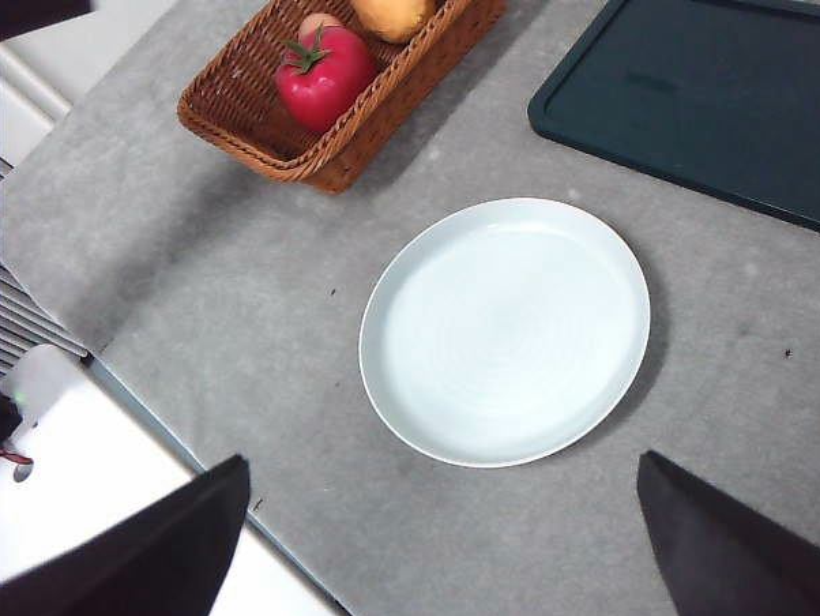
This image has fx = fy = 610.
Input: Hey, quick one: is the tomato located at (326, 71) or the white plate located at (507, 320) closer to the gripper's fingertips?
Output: the white plate
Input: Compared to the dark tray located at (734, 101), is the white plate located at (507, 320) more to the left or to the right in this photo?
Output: left
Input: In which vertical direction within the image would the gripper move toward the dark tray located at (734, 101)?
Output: up
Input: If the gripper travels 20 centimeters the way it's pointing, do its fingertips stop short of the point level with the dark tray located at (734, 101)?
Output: yes
